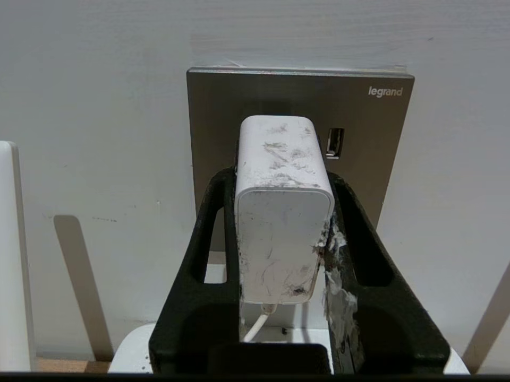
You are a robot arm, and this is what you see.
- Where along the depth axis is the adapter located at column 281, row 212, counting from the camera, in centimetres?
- 10 cm
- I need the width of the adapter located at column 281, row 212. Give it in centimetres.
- 3 cm
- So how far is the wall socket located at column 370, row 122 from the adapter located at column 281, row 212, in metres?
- 0.07 m
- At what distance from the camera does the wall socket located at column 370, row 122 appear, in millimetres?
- 147 mm
